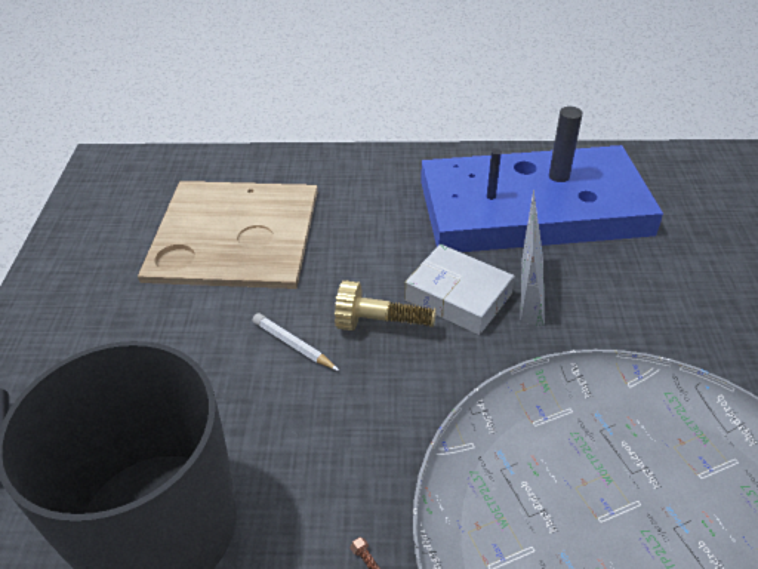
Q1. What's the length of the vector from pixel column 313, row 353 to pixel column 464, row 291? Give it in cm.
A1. 12.9

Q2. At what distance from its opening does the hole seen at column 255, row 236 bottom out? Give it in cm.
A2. 0.3

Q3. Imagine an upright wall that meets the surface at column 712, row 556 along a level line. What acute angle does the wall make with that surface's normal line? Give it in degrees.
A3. 0

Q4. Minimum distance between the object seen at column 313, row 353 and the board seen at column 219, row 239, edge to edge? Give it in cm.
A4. 3.6

